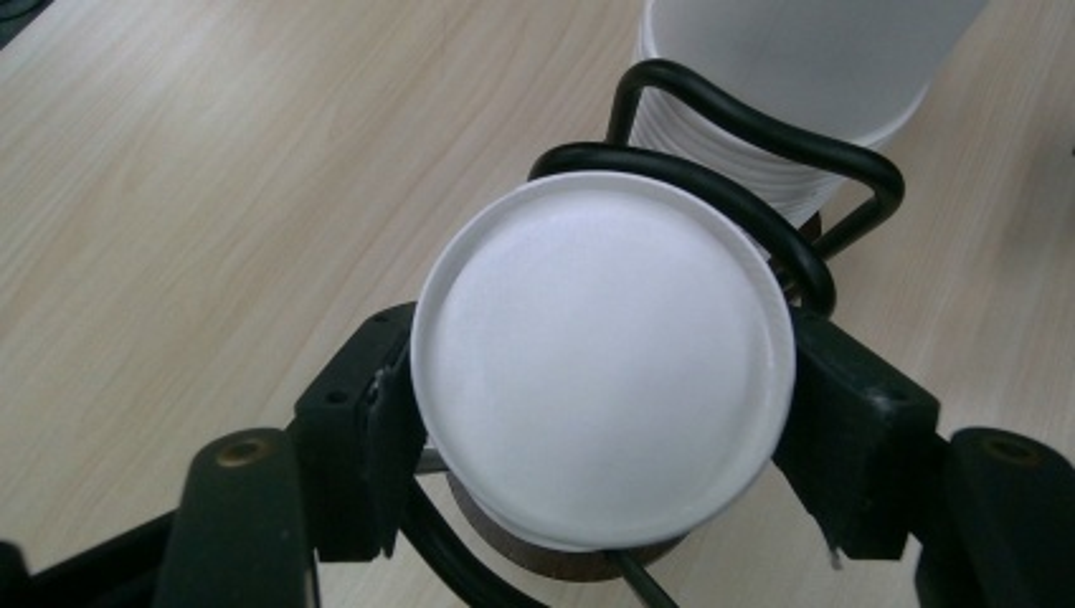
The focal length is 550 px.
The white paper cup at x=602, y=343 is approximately 54 millimeters in width.
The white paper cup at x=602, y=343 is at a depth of 80 millimeters.
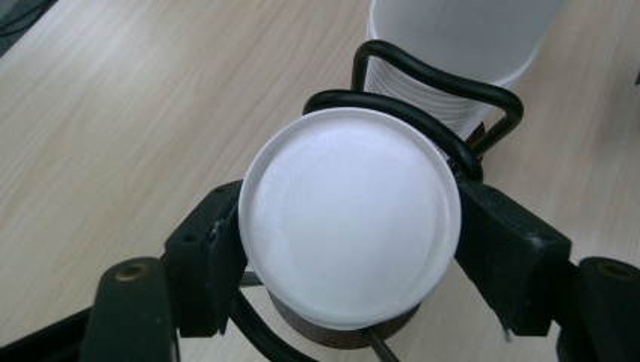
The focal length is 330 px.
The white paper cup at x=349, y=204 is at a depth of 81 millimeters.
